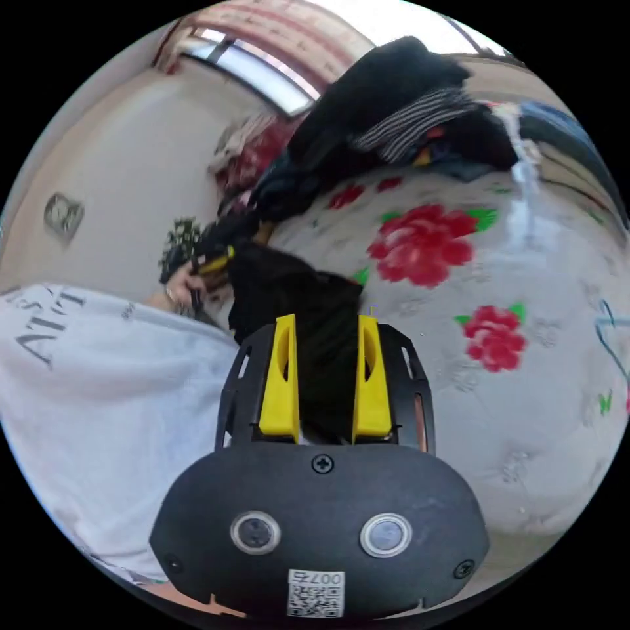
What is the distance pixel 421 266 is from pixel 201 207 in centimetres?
181.8

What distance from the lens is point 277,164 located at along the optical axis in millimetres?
711

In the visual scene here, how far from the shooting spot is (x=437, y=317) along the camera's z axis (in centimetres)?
24.3

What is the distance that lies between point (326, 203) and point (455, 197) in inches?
20.15

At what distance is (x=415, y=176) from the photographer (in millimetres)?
414

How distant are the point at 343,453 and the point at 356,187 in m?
0.796

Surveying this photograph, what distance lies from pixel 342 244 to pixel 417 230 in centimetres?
20.0

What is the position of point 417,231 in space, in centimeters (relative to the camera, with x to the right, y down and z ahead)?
(22.6, -19.1, 33.2)

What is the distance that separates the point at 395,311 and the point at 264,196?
0.884 m

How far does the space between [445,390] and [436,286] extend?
165 millimetres

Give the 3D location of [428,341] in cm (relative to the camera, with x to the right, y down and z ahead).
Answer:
(17.1, 2.9, 23.8)

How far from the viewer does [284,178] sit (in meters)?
0.716

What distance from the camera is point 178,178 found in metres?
1.091

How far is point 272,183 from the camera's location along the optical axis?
0.738m

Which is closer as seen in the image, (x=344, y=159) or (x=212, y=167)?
(x=344, y=159)

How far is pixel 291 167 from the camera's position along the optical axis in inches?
26.73

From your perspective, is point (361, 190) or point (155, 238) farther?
point (155, 238)

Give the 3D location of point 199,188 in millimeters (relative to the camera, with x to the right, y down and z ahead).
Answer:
(-1029, -1210, 1240)

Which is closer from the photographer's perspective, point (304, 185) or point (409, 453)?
point (409, 453)

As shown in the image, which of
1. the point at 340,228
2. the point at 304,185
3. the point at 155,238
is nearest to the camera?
the point at 340,228

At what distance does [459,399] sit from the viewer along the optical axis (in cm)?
17.8

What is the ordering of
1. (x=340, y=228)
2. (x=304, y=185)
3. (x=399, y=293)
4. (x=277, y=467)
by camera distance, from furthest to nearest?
(x=304, y=185), (x=340, y=228), (x=399, y=293), (x=277, y=467)

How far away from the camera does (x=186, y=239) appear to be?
3.238 ft
